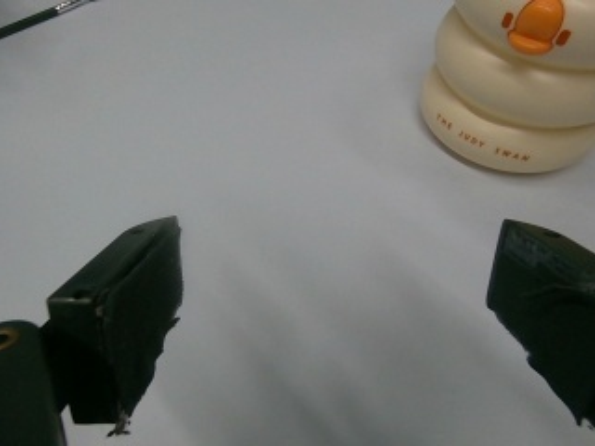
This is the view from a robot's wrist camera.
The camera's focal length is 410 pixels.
How far does the spot at x=551, y=374 lie from the point of view of this shot, in centimetres?
=> About 7.6 centimeters
What depth does the camera see the spot at x=562, y=34 at, in centimetres?
=> About 15.9 centimeters
the depth at the spot at x=211, y=196, in centimetres?
=> About 21.7 centimeters
Estimate how far from the lens the spot at x=311, y=90 is. In centimetres, please.
=> About 27.4 centimeters
How far into the scene is the spot at x=476, y=28, counting from the camera, in centimetres?
=> About 18.5 centimeters
Camera-to-spot at x=75, y=225 range, in centimetres?
=> About 20.5 centimeters
From the spot at x=551, y=374, how far is the spot at x=562, y=34, in centimetres?
=> About 14.4 centimeters
